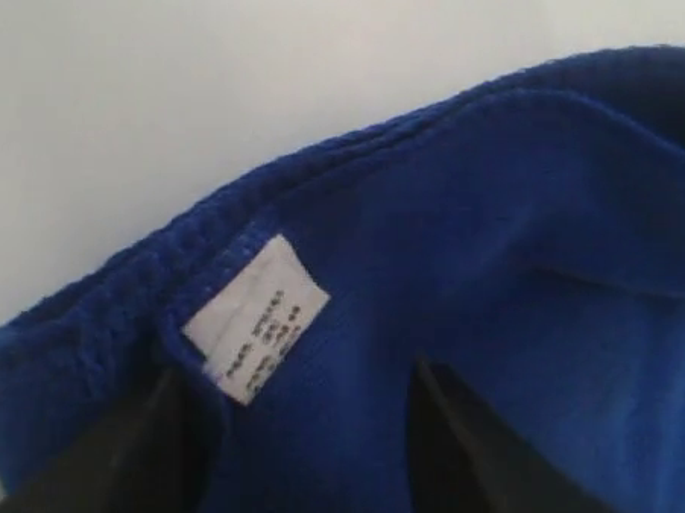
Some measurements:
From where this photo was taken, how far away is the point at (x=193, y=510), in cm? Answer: about 12.6 cm
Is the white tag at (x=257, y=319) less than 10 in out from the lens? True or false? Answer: true
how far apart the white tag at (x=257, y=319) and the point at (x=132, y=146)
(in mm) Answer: about 46 mm
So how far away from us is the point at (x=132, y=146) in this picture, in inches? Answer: about 5.8 in
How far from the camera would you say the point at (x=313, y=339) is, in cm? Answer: about 14.1 cm
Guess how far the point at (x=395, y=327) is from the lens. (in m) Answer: about 0.153 m
